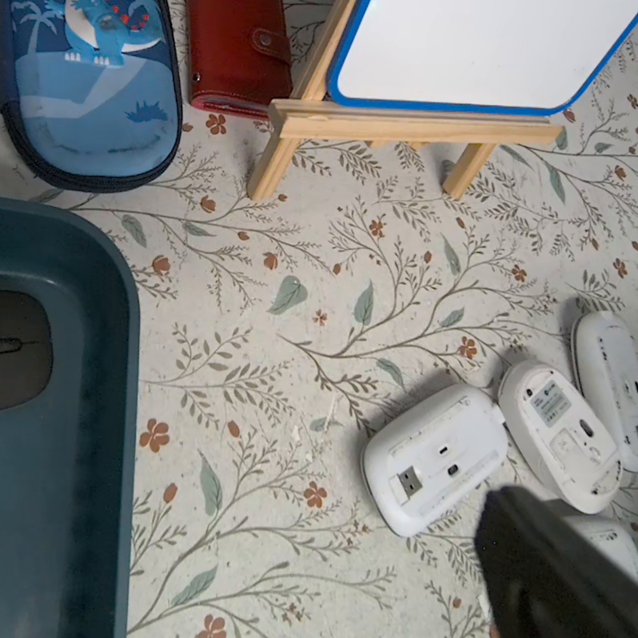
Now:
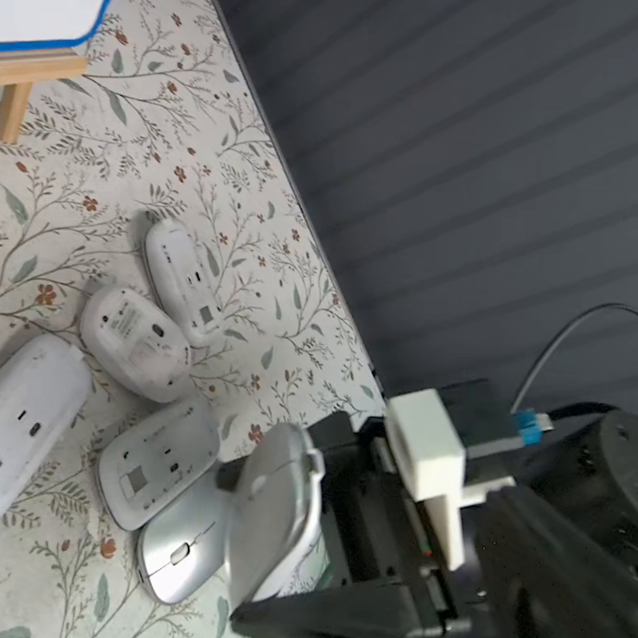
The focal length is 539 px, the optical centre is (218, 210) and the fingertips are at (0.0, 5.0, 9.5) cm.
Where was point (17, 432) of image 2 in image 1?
[438, 465]
